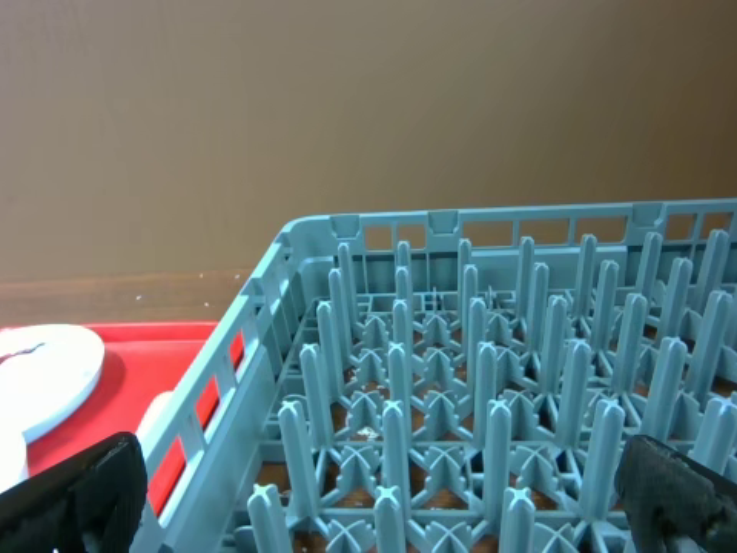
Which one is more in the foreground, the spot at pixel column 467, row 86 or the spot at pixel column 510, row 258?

the spot at pixel column 510, row 258

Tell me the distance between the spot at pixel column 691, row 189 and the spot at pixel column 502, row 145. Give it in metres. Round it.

0.24 m

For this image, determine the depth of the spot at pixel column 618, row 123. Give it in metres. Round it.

0.55 m

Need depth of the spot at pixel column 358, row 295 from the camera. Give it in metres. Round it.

0.50 m

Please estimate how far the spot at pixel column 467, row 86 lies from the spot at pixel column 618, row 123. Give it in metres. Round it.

0.18 m

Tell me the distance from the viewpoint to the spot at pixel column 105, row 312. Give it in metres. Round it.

0.56 m

